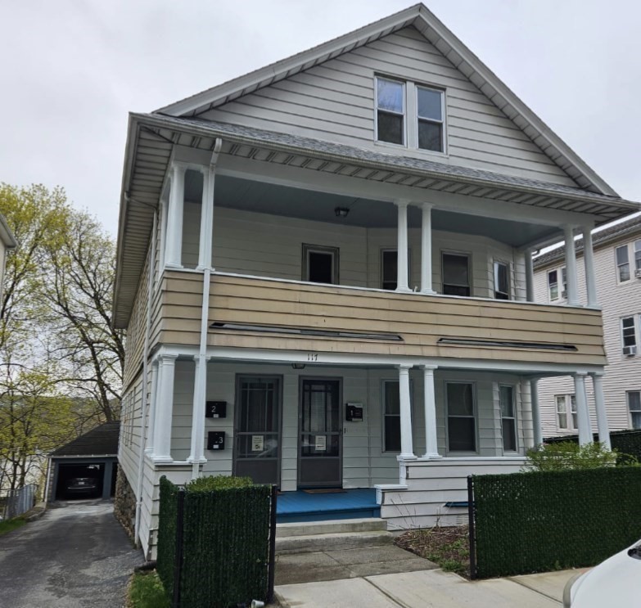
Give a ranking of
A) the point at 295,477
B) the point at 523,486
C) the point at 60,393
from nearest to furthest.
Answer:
the point at 523,486
the point at 295,477
the point at 60,393

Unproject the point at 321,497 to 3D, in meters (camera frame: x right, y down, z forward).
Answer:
(0.01, 3.24, 9.65)

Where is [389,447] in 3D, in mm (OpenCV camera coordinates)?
(1341, 2794, 11281)

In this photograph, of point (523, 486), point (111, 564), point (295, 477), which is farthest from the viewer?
point (295, 477)

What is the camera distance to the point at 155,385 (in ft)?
30.1

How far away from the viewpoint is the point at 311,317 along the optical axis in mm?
9164

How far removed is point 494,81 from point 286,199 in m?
5.03

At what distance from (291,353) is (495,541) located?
3.89 m

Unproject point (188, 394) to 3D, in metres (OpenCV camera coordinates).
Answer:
(-2.26, 1.54, 9.91)

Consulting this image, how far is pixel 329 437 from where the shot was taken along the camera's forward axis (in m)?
10.9

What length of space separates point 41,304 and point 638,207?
25926 millimetres

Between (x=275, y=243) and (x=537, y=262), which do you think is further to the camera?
(x=537, y=262)

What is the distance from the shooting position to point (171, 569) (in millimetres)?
5625

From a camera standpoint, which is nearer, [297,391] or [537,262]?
[297,391]

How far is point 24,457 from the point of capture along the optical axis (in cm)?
2283

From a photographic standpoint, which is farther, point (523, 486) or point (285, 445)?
point (285, 445)

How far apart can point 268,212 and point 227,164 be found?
2.17 m

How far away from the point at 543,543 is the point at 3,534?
1359 centimetres

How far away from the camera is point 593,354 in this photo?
10.9m

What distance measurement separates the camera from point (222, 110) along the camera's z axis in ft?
31.7

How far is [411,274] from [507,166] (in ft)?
9.60

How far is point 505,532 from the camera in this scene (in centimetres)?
667

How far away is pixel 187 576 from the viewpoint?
17.7ft
